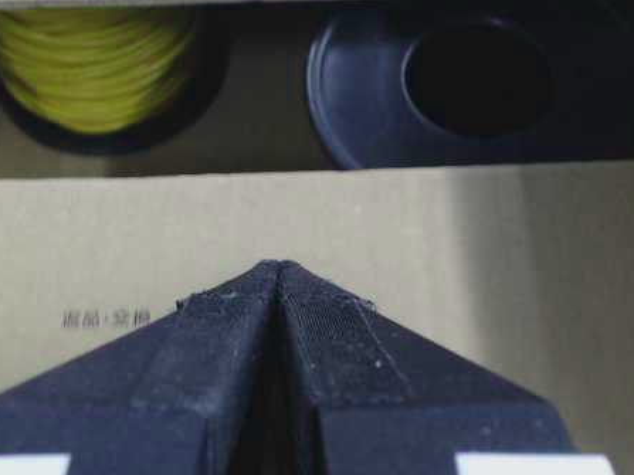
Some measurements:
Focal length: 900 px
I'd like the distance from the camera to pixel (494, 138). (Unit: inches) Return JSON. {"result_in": 7.5}
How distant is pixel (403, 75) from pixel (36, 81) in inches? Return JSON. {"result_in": 4.5}
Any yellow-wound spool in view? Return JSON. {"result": true}
